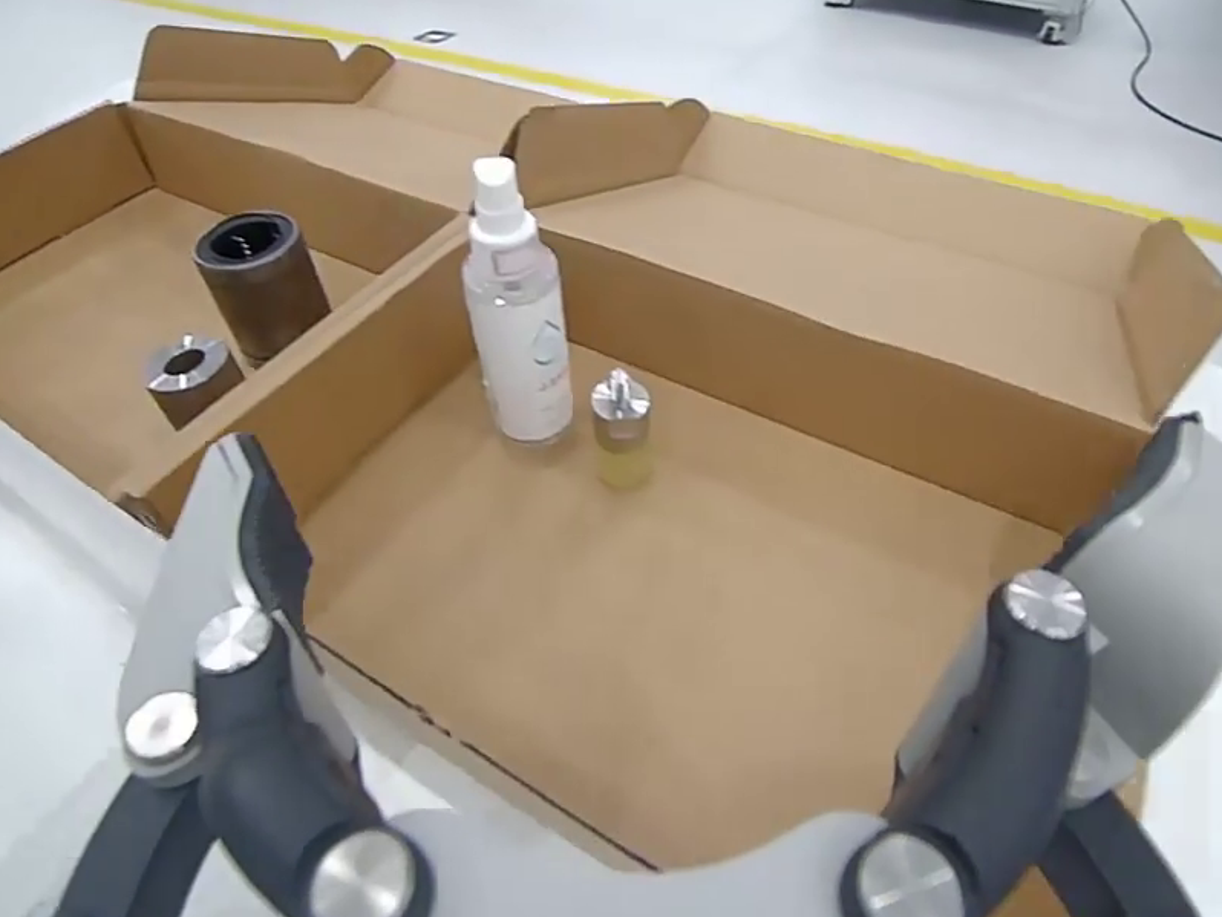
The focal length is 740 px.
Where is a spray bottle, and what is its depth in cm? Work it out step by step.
Pixel: (516, 342)
Edges: (466, 307), (560, 295)
Size in pixels = √((560 - 466)² + (307 - 295)²) = 95 px
Real size ≈ 3.9 cm
Distance = focal length × real size / size in pixels = 740 × 3.9 / 95 = 30.4 cm
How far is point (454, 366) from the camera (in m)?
0.393
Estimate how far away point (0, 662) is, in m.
0.288
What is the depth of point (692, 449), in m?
0.359
